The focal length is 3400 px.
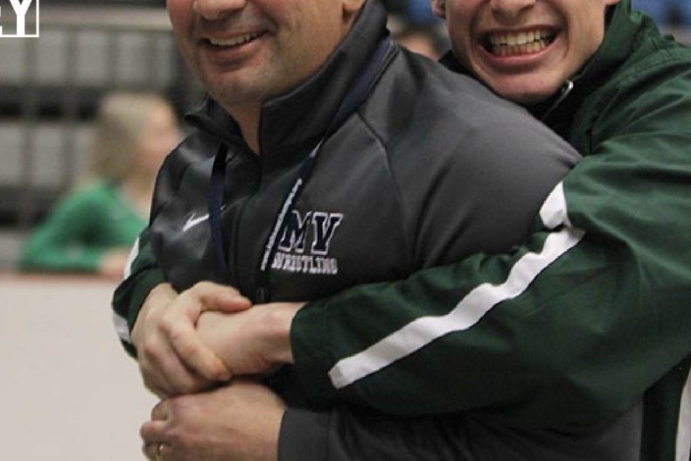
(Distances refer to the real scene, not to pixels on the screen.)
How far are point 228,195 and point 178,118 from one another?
734cm

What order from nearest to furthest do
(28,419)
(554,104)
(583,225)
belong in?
1. (583,225)
2. (554,104)
3. (28,419)

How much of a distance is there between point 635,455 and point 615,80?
0.53 metres

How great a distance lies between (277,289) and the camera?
3.59m

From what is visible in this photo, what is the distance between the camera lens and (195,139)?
13.8 feet

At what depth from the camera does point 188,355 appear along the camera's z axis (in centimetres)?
354

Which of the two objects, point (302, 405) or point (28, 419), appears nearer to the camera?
point (302, 405)

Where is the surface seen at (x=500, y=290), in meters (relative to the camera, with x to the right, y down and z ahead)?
(0.15, 0.06, 3.27)

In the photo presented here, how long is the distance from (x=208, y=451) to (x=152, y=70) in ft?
25.2

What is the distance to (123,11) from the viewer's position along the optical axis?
12077mm

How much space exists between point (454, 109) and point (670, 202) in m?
0.28

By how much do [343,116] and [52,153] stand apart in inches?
296

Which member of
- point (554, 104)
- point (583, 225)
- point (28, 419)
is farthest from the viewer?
point (28, 419)

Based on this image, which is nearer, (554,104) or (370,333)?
(370,333)

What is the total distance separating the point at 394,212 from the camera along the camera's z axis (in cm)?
344

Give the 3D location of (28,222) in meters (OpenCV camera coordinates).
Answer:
(-1.03, -0.03, 11.11)

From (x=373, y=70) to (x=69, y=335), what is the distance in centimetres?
653

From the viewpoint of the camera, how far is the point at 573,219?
3302 millimetres

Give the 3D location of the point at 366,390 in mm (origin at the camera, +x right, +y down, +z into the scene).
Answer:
(21, 159, 3365)

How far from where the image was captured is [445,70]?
3.72 m

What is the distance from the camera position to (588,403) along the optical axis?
326cm

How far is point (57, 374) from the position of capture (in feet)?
33.0
